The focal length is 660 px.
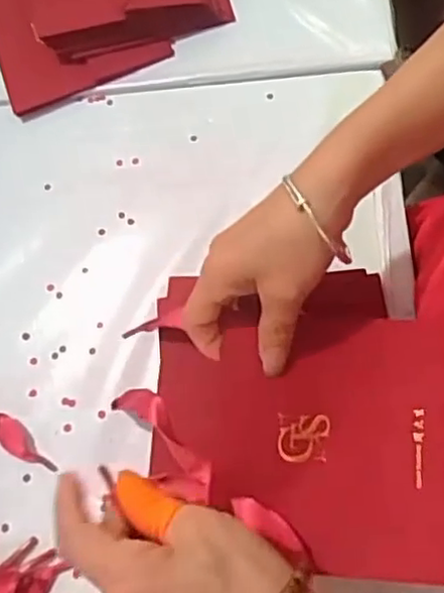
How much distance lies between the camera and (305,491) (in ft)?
1.267

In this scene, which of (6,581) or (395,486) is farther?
(6,581)

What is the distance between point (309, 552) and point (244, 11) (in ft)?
1.382

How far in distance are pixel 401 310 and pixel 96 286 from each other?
224 millimetres

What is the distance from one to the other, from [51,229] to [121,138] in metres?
0.090

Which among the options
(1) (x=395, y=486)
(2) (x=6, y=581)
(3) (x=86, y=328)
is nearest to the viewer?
(1) (x=395, y=486)

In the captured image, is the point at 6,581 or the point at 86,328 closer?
the point at 6,581

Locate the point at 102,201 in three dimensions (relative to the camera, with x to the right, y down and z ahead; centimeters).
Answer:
(-9.2, -7.6, 52.5)

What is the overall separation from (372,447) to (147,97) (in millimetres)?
333

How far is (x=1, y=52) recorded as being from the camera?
0.577 meters

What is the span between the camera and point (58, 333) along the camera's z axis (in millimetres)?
502

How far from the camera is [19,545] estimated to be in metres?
0.469

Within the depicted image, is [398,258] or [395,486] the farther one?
[398,258]

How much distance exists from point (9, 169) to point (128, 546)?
0.345 metres

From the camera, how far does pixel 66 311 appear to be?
1.657 ft

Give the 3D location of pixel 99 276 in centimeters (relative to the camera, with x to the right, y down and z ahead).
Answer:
(-9.0, -1.7, 50.8)

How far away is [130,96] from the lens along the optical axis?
1.791 ft

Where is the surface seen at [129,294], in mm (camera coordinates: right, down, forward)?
(-67, -4, 503)

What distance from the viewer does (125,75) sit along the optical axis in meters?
0.548

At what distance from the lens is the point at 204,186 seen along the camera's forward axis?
52.1cm

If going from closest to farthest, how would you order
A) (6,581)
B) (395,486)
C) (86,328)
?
1. (395,486)
2. (6,581)
3. (86,328)

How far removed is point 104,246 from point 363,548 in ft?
0.918

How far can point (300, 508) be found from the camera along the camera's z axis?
1.261ft
